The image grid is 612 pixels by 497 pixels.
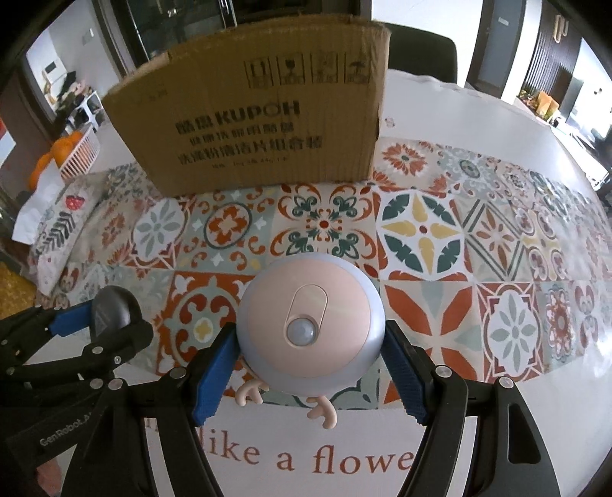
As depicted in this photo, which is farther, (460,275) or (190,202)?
(190,202)

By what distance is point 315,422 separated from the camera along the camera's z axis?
13.2 cm

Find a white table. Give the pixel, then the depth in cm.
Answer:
(478, 114), 30.6 cm

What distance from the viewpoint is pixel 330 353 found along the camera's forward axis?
0.290 feet

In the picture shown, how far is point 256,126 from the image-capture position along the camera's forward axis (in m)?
0.16

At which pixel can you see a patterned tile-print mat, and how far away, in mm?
[421, 237], 192 mm

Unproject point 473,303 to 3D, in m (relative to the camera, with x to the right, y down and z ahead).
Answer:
(0.142, 0.045, 0.159)

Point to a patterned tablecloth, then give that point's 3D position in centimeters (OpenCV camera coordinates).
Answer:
(439,237), at (12.2, -1.1, 19.1)

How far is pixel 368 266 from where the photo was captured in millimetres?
184

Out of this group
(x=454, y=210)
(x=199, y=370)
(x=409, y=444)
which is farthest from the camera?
(x=454, y=210)

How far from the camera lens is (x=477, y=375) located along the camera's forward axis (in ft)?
0.43

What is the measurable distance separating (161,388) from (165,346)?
5.19 inches

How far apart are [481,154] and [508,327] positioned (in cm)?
23.9

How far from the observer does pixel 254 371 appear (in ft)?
0.31

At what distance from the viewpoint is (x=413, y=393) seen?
0.220ft

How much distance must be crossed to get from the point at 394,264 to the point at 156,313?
0.21 m

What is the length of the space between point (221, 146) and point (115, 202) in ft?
0.76

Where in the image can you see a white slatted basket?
(82, 152)

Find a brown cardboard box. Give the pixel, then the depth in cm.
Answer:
[249,126], 16.4 cm

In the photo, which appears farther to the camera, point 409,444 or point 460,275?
point 460,275

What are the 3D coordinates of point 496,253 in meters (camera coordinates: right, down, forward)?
(0.189, 0.001, 0.178)

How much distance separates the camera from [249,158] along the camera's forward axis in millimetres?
196
